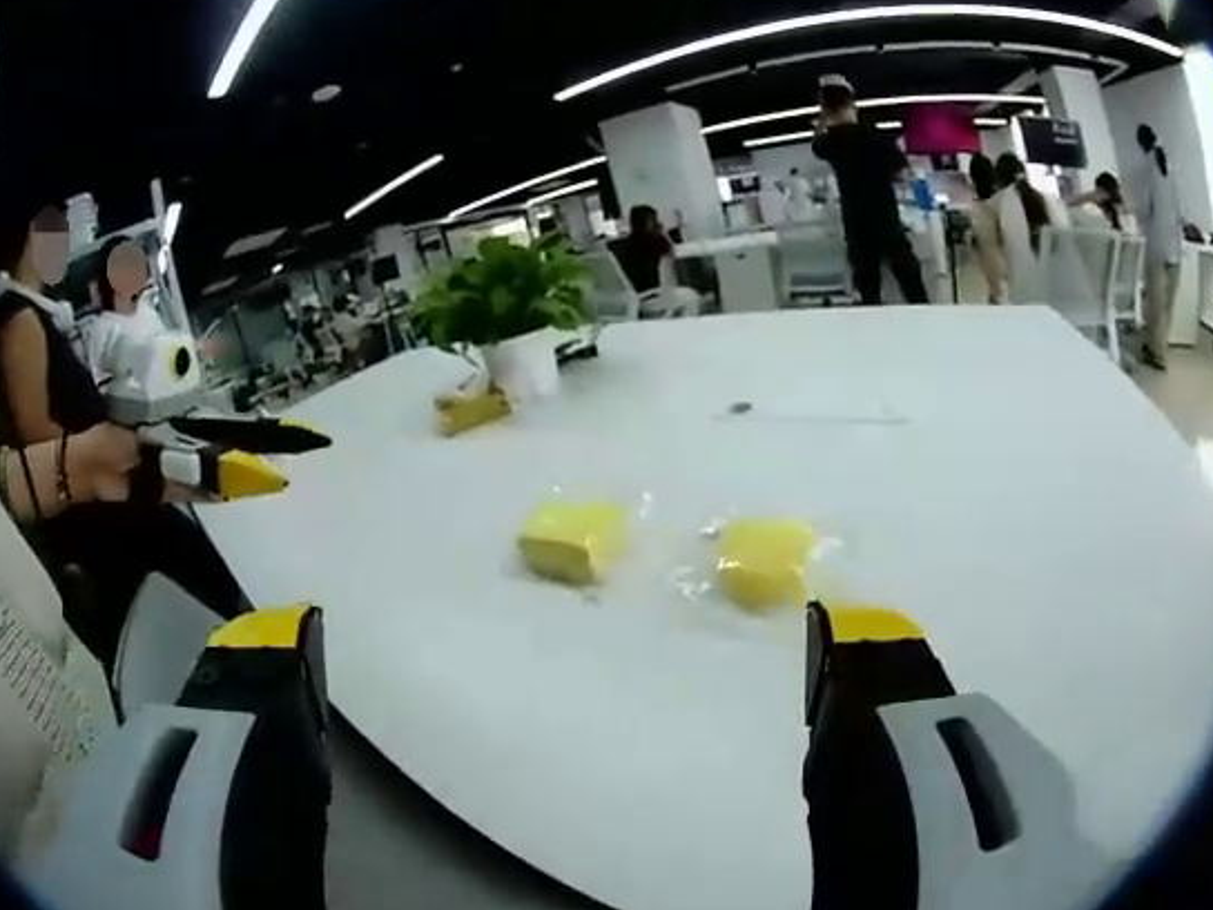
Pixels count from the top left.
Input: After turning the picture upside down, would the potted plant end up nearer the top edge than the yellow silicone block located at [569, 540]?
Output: no
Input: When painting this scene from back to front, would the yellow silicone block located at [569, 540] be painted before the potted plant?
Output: no
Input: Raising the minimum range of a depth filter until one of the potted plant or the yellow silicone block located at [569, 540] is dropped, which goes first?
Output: the yellow silicone block
